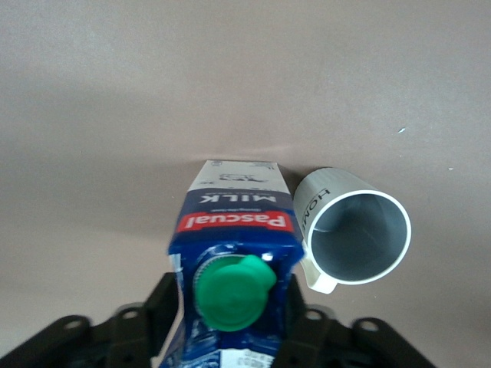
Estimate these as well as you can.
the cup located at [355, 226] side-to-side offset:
right by 12 cm
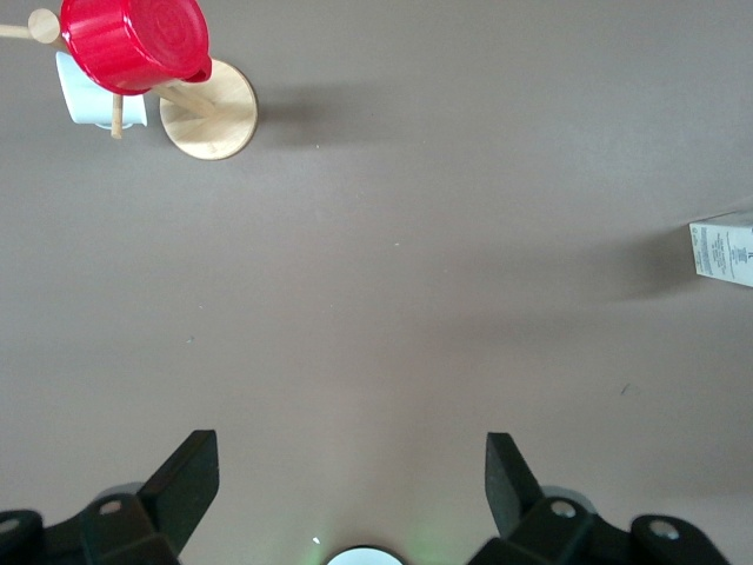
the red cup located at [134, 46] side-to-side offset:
left by 16 cm
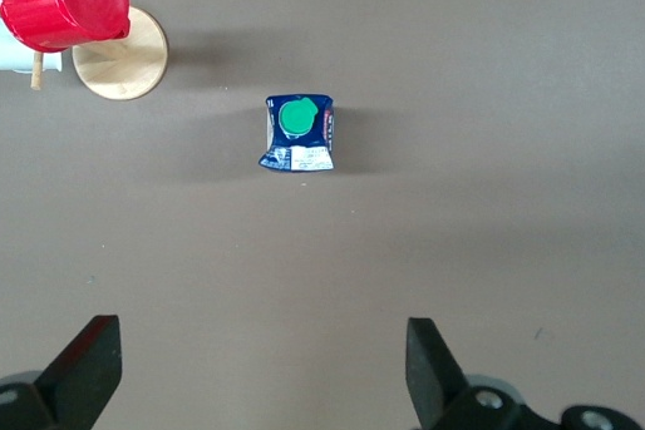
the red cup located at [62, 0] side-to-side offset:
left by 16 cm
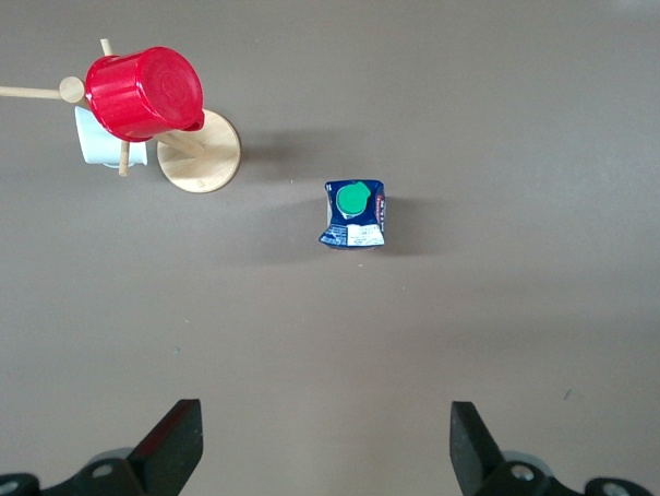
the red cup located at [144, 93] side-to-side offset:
left by 16 cm
